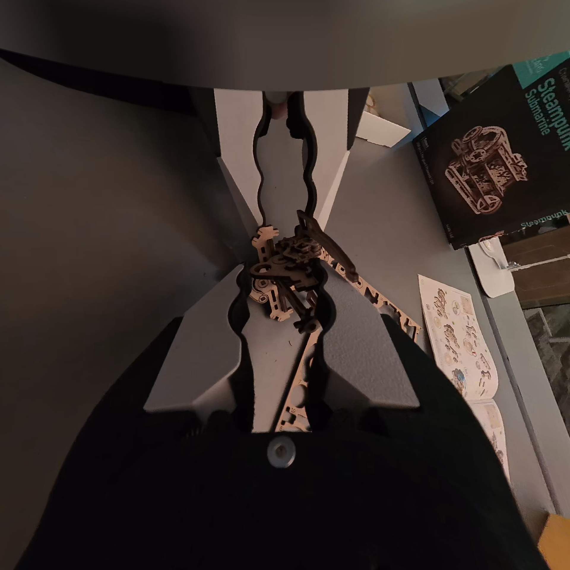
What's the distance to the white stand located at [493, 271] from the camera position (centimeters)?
about 44.5cm
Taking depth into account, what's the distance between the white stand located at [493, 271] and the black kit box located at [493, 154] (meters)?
about 0.223m
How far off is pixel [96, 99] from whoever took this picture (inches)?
about 6.2in
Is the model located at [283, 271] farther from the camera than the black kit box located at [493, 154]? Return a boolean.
false
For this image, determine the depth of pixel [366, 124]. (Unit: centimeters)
about 29.6cm
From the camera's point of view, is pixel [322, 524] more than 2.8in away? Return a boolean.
false
